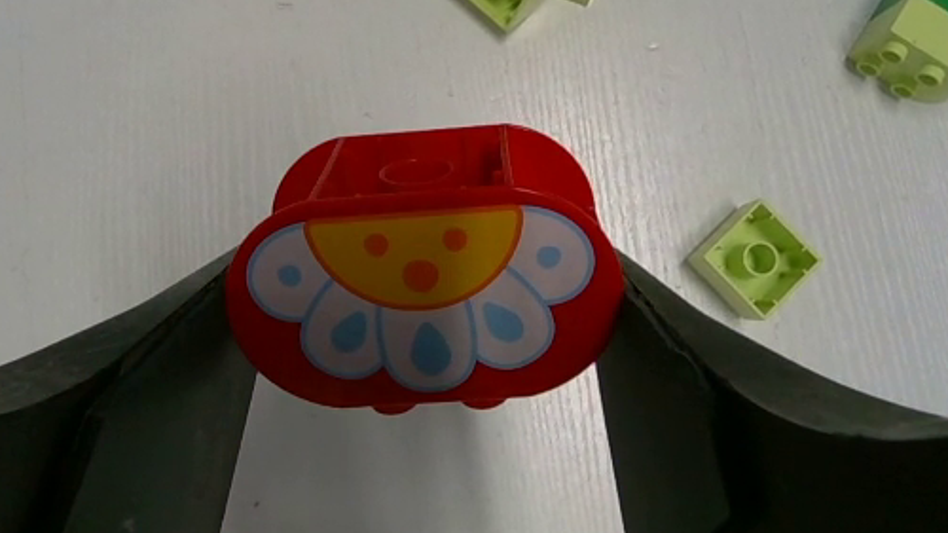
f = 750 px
If you cut the photo vertically between the small lime brick near (753,260) and the red lego near (437,264), would the red lego near (437,264) be on the right-hand piece?
1. no
2. yes
Answer: 1
Is the list [the small lime brick near (753,260), the red lego near (437,264)] already sorted by image x from largest to smallest, with x growing rightward?
1. no
2. yes
Answer: 2
